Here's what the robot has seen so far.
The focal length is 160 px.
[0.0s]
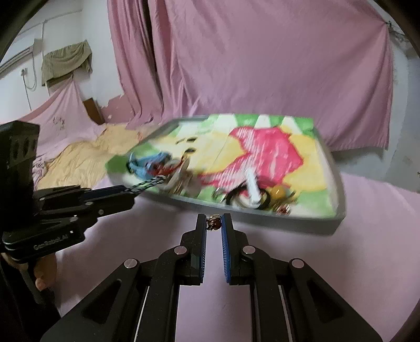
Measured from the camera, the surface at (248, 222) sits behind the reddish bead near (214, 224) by 0.047 metres.
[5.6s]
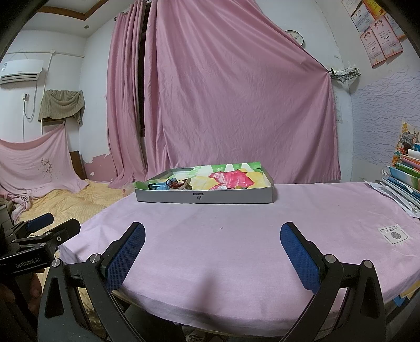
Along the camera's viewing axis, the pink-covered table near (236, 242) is 0.222 metres out.
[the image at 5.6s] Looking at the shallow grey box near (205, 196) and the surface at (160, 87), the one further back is the surface at (160, 87).
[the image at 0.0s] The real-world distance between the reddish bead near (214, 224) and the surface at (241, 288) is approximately 0.070 metres.
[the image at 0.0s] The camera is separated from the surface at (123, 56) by 1.101 metres.
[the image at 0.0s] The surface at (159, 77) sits 0.953 metres from the camera.
